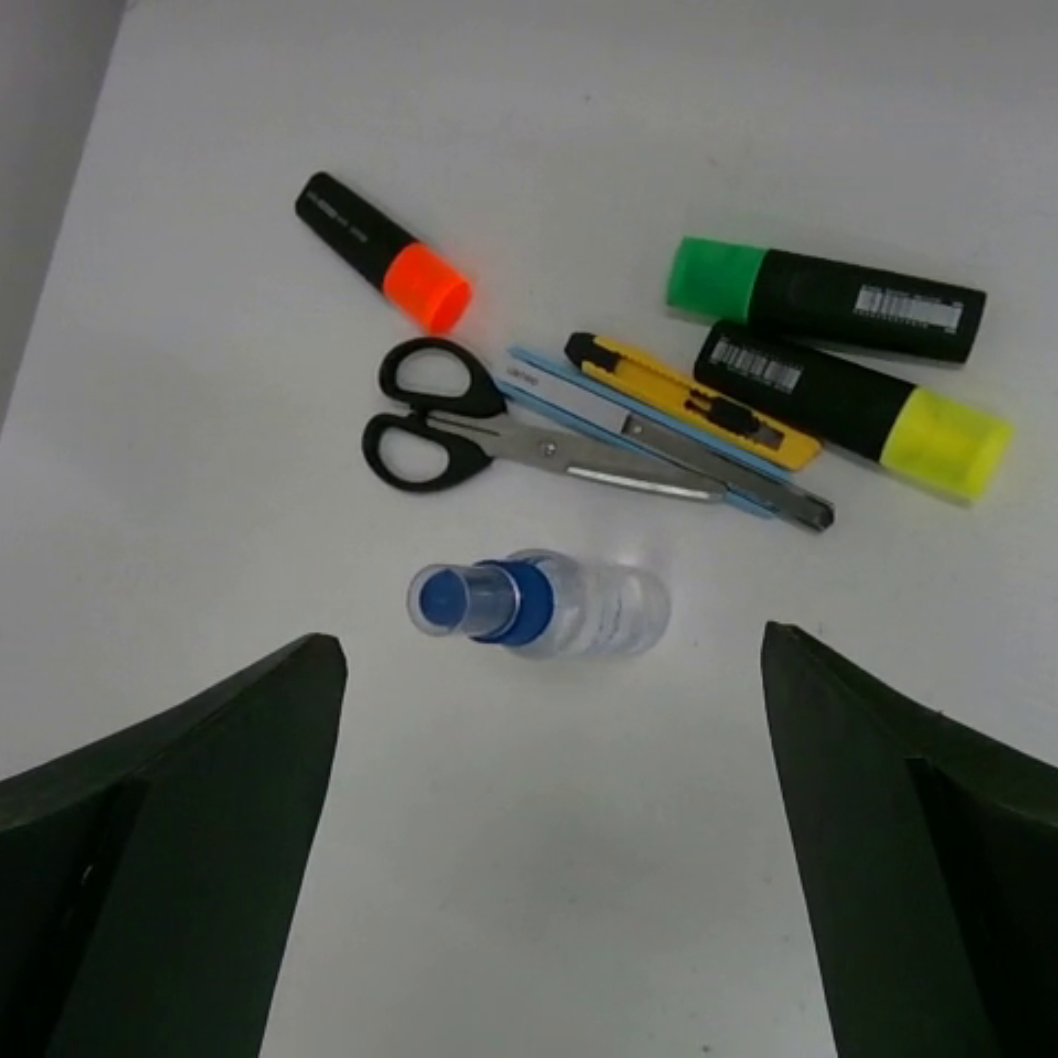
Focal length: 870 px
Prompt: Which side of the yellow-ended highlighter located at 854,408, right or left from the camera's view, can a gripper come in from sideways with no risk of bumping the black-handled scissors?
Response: right

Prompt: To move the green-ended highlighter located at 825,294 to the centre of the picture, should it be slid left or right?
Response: left

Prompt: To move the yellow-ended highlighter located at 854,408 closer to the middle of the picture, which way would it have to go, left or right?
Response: left

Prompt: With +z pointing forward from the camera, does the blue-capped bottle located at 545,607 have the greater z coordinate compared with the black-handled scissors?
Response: no

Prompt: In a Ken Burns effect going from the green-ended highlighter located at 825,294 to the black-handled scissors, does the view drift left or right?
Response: left

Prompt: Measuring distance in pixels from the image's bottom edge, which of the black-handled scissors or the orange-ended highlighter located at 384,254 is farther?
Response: the orange-ended highlighter

